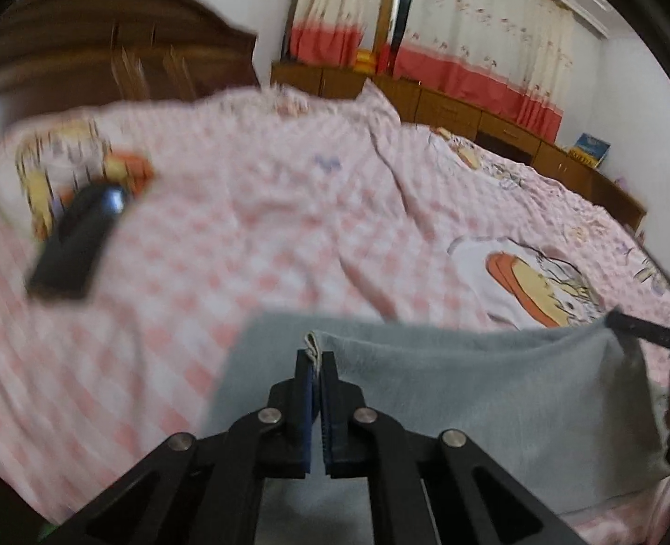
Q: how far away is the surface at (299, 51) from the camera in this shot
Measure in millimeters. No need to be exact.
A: ~1798 mm
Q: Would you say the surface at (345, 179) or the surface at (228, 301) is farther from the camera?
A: the surface at (345, 179)
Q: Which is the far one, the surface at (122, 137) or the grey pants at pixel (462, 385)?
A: the surface at (122, 137)
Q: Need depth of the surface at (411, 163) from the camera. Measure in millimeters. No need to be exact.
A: ~569 mm
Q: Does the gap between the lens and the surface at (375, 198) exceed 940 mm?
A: no
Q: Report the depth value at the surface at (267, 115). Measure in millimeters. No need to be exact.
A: ~589 mm
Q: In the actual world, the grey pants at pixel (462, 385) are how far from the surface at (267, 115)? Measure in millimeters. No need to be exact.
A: ~658 mm
